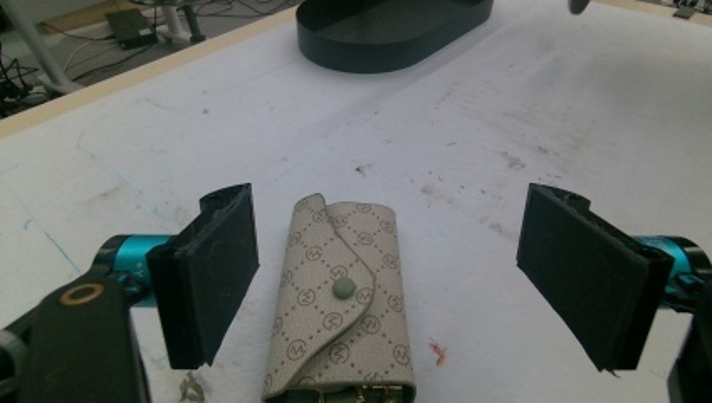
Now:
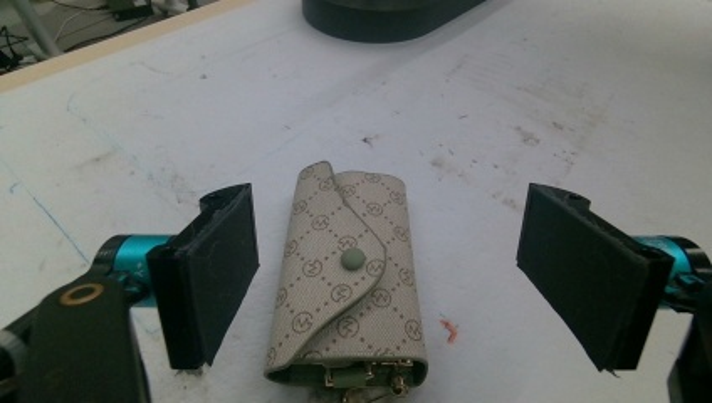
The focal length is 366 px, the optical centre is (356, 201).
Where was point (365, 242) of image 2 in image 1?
[355, 271]
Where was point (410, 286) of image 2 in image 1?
[399, 312]
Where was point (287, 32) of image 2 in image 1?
[284, 65]
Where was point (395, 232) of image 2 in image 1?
[384, 260]
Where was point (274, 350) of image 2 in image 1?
[270, 376]
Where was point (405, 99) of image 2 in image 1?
[396, 128]
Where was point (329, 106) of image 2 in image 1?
[324, 137]
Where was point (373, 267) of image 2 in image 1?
[363, 296]
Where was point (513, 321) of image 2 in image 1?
[498, 343]
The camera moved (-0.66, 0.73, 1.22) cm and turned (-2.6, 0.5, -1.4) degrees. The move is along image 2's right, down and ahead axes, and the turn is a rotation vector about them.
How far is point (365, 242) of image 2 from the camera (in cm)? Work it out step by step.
Match in image 1: (355, 271)
Lens distortion: small
Without the rotation = (355, 271) rotated by (2.6, -0.5, 1.4) degrees = (350, 254)
Disparity in x = 350 - 365 = -15 px
Pixels from centre = 350 - 356 = -6 px
Depth = (focal length * move right - pixels from centre * move ahead) / disparity = (366 * (-0.66) - (-6) * 1.22) / (-15) = (-241.56 - (-7.32)) / (-15) = -234.24 / (-15) = 15.6 cm
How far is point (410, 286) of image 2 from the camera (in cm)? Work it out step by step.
Match in image 1: (399, 312)
Lens distortion: small
Without the rotation = (399, 312) rotated by (2.6, -0.5, 1.4) degrees = (393, 295)
Disparity in x = 393 - 410 = -17 px
Pixels from centre = 393 - 356 = 37 px
Depth = (focal length * move right - pixels from centre * move ahead) / disparity = (366 * (-0.66) - 37 * 1.22) / (-17) = (-241.56 - 45.14) / (-17) = -286.7 / (-17) = 16.9 cm
